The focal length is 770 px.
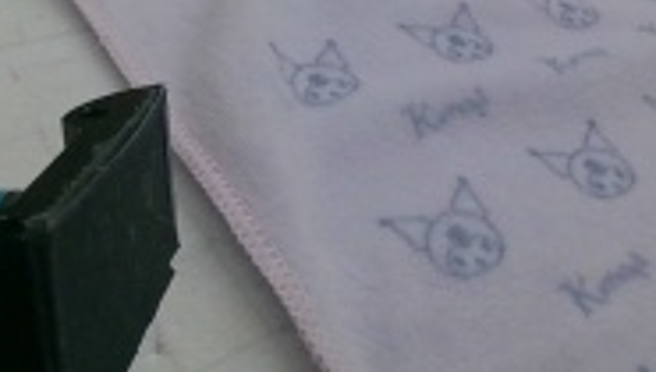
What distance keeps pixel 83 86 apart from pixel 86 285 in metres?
0.131

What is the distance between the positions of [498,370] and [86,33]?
13.7cm

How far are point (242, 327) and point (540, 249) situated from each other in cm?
7.7

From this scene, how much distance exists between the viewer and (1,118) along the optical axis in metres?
0.184

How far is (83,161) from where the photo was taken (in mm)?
81

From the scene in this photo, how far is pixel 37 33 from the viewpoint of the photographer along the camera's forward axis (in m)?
0.206

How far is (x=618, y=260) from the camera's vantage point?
0.635 ft

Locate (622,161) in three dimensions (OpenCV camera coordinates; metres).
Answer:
(0.085, -0.007, 0.220)

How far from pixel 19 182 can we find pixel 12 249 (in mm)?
113

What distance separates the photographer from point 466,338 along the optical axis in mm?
169

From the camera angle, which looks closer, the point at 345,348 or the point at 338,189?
the point at 345,348

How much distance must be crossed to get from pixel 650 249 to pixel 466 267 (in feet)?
0.175

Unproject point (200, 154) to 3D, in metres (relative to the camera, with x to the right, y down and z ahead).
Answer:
(-0.031, -0.008, 0.187)

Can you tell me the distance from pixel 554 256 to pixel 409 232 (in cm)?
3.7

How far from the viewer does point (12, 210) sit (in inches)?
2.79

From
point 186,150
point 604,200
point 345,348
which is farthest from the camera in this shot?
point 604,200

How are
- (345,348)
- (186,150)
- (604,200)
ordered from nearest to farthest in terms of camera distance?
(345,348) < (186,150) < (604,200)

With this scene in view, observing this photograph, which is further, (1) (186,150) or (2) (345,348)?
(1) (186,150)

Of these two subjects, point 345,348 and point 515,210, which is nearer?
point 345,348

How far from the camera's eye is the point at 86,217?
0.075m

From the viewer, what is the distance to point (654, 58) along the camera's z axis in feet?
0.856

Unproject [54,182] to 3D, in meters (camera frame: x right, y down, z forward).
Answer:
(-0.027, -0.001, 0.076)

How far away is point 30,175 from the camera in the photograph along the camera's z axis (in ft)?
0.572
